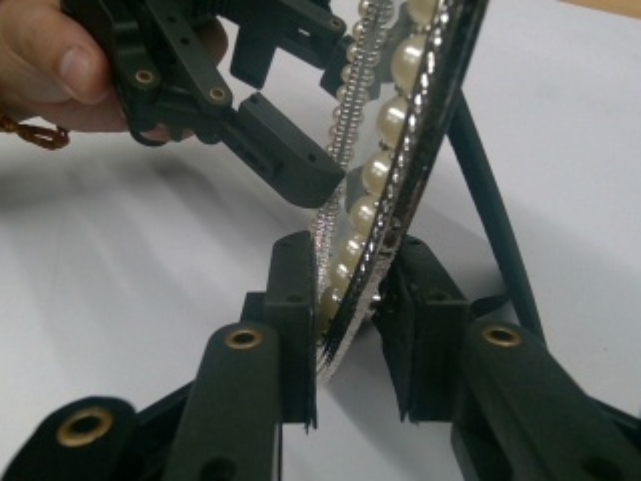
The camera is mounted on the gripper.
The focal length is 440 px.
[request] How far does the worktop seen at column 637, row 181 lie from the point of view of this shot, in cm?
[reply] 22.7 cm.
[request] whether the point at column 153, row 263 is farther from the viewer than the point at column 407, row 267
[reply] Yes.
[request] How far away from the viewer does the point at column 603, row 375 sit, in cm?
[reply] 16.2 cm.
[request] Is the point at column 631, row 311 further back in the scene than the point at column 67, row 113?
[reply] No.
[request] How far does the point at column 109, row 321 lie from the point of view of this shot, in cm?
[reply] 19.3 cm.
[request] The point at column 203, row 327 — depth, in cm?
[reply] 18.7 cm.
